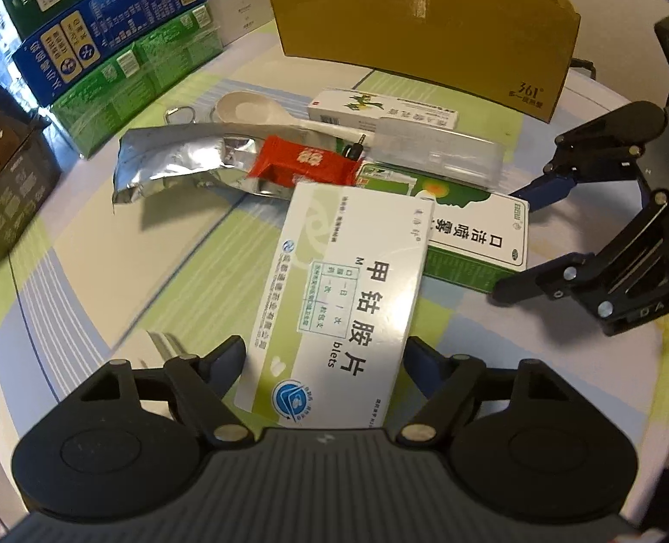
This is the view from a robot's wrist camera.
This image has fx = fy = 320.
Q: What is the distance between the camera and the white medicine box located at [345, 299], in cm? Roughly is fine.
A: The white medicine box located at [345, 299] is at a depth of 14 cm.
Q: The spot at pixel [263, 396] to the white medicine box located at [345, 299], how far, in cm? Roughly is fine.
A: The segment joining the spot at pixel [263, 396] and the white medicine box located at [345, 299] has a length of 6 cm.
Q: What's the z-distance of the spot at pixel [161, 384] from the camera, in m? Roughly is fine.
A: Measured from the camera, the spot at pixel [161, 384] is 0.08 m away.
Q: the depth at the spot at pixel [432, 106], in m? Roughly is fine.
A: From the viewpoint of this photo, the spot at pixel [432, 106] is 0.24 m away.
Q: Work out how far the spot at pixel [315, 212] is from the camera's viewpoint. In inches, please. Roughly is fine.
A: Along the camera's viewing axis, the spot at pixel [315, 212] is 6 in out.
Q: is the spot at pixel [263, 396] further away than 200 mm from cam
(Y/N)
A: N
